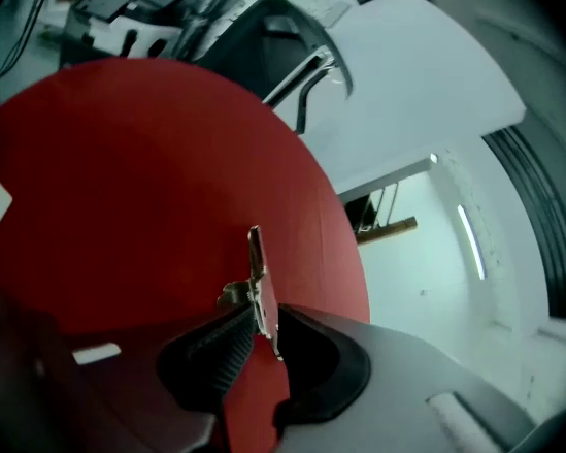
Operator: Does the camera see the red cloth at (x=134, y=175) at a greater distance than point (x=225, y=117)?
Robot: no
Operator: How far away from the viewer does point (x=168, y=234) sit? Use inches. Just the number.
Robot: 4.6
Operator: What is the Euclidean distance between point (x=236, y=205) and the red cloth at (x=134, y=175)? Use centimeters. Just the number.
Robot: 11.9
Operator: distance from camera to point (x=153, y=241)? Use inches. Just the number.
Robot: 4.1
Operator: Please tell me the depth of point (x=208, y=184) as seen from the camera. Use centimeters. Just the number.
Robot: 16.8
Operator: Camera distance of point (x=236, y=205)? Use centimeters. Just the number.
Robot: 19.3
